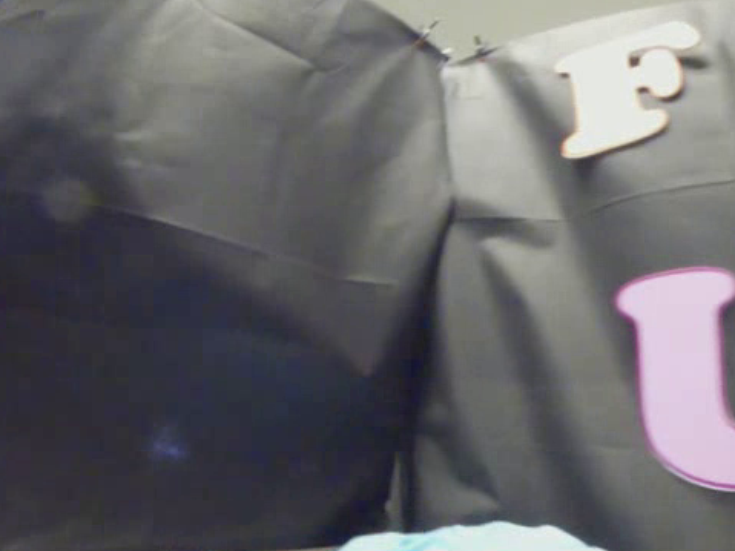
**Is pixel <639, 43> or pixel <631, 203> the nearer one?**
Pixel <631, 203> is closest.

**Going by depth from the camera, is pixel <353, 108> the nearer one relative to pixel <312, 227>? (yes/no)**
No.

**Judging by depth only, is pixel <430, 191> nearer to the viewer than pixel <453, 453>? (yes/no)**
No.

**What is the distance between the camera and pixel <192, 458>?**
I'd say 47.2cm.

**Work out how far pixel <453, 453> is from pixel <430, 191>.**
It comes to 41.9cm.

